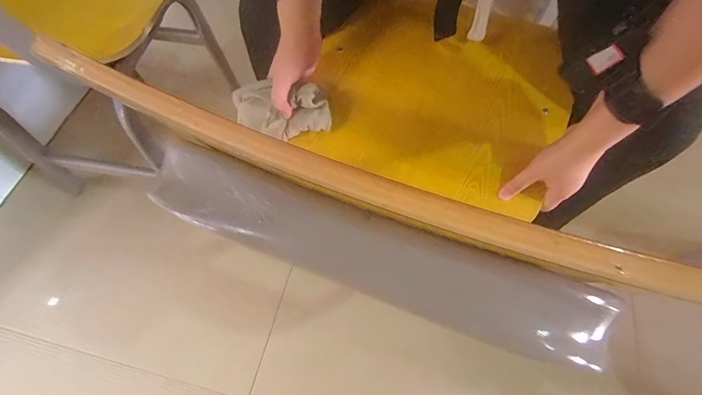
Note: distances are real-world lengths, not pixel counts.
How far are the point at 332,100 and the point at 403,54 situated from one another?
0.14m

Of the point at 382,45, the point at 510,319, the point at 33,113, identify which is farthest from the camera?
the point at 33,113

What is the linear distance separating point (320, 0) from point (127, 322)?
2.644ft

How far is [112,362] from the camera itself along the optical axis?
780mm

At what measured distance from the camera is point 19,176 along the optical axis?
0.96 m

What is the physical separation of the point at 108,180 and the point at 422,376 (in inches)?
36.55

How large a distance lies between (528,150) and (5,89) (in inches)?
43.91

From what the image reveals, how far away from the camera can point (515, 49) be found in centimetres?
56.6

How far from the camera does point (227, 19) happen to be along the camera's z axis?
60.22 inches

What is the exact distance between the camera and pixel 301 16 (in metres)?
0.45

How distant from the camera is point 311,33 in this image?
0.47m

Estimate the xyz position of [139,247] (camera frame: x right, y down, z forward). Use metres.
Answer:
(-0.534, 0.126, 0.926)

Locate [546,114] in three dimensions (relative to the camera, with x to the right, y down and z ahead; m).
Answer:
(0.272, -0.115, 0.509)

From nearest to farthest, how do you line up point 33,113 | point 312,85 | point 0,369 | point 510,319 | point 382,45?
point 510,319 → point 312,85 → point 382,45 → point 0,369 → point 33,113

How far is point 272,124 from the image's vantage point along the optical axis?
1.661 feet

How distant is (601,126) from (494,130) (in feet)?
0.50

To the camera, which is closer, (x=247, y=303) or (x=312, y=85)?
(x=312, y=85)

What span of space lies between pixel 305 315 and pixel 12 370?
60.5 cm

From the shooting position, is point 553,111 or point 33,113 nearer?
point 553,111

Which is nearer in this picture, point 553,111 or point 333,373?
point 553,111

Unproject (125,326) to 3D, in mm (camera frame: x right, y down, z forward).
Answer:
(-511, 293, 830)

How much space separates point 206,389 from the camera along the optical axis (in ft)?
2.46

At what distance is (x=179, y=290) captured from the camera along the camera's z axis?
0.89 m
